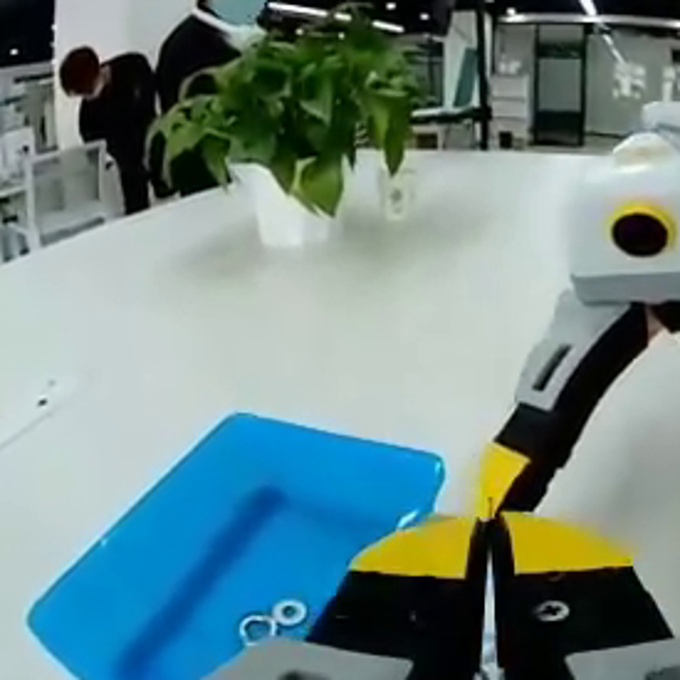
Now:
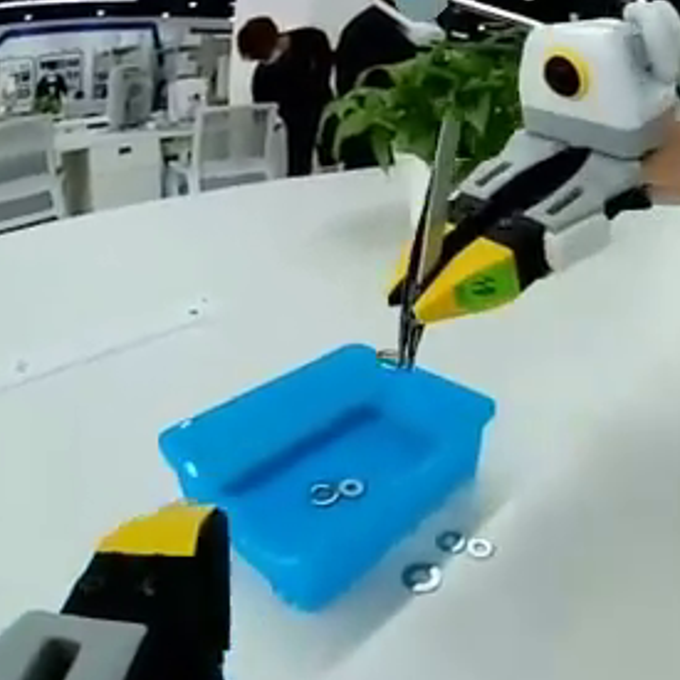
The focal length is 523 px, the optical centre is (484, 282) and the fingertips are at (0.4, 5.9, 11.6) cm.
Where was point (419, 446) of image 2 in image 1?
[347, 531]
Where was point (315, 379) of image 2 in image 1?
[201, 471]
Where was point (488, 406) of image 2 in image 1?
[437, 467]
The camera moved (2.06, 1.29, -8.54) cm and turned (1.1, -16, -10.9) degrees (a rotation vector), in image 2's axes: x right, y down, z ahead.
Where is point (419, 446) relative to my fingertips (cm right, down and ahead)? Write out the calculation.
Same point in image 1: (347, 531)
Lens distortion: too large to triangulate
Estimated depth ≈ 34.0 cm
Right of the camera ≈ -4.4 cm
Down from the camera ≈ 11.1 cm
From the fingertips = (right, down, depth) - fingertips = (-4.4, 11.1, 34.0) - (0.4, 5.9, 11.6) = (-4.8, 5.2, 22.4) cm
Between the fingers? no
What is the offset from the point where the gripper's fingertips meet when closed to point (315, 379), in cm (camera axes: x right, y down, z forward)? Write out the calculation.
Same point in image 1: (201, 471)
Lens distortion: too large to triangulate
Estimated depth ≈ 33.4 cm
Right of the camera ≈ -11.3 cm
Down from the camera ≈ 6.5 cm
From the fingertips = (right, down, depth) - fingertips = (-11.3, 6.5, 33.4) - (0.4, 5.9, 11.6) = (-11.7, 0.6, 21.8) cm
Between the fingers? no
